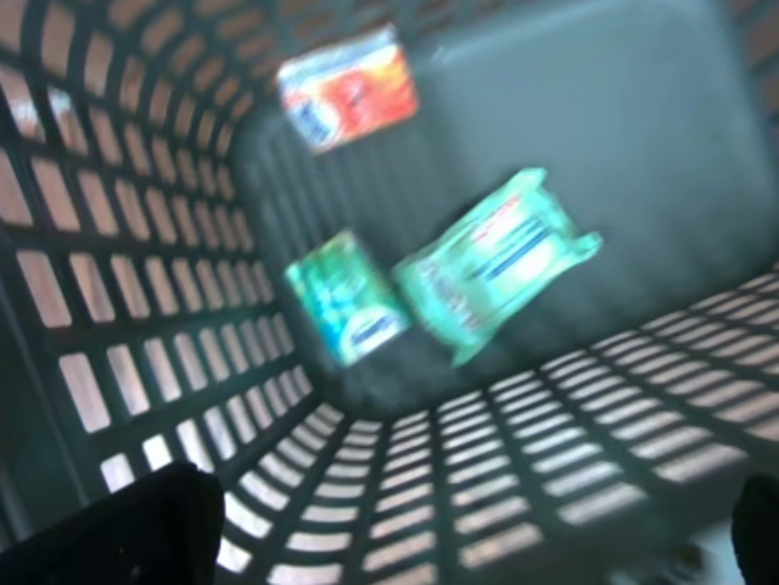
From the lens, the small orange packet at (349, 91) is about 34 centimeters away.
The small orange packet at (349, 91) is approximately 8 centimeters in width.
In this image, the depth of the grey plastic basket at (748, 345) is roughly 28 centimeters.
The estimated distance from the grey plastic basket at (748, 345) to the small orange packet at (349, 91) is 26 centimeters.
